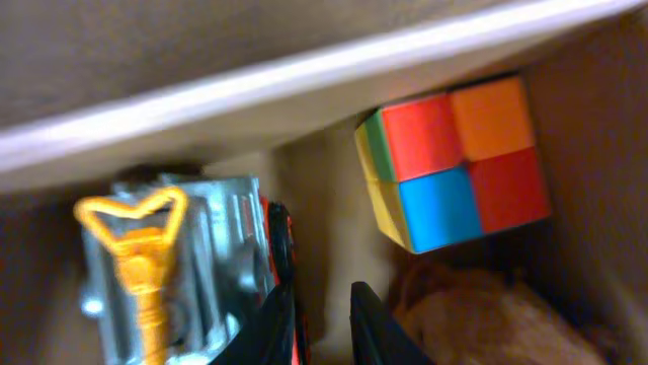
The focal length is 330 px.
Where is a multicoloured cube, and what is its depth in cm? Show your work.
Location: (447, 145)
Edges: (435, 96), (468, 240)
Size in pixels = √((468 - 435)² + (240 - 96)²) = 148 px
Actual size ≈ 4.8 cm
Depth = focal length × actual size / size in pixels = 330 × 4.8 / 148 = 10.7 cm
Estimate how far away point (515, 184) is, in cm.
10.8
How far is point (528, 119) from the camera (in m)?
0.109
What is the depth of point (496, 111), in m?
0.108
